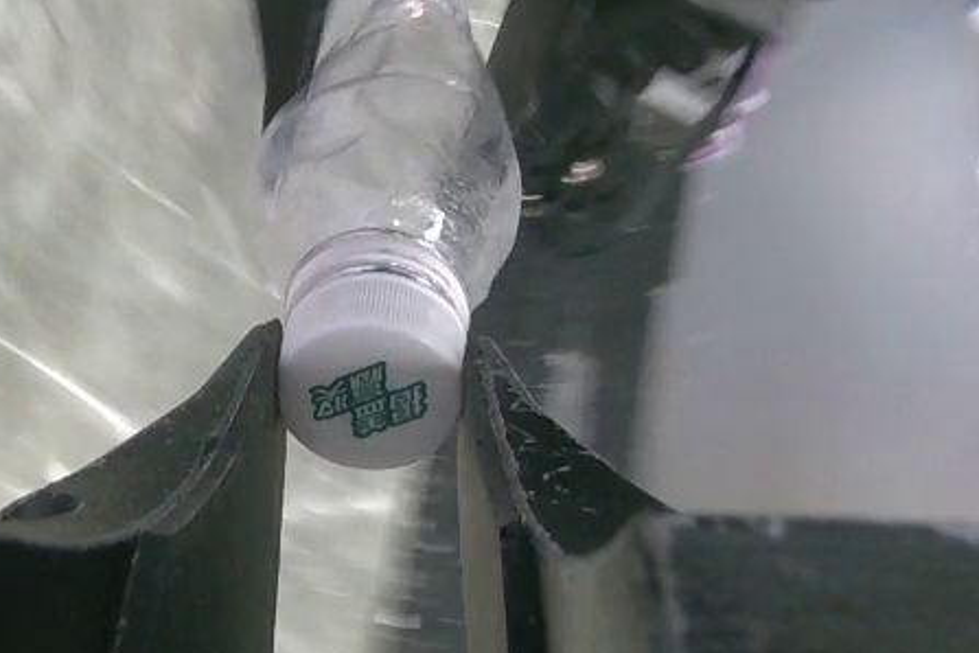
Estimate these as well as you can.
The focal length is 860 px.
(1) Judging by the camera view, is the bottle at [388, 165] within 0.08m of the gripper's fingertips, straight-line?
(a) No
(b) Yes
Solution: (b)
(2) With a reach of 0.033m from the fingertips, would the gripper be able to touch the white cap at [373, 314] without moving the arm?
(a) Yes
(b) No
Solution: (a)
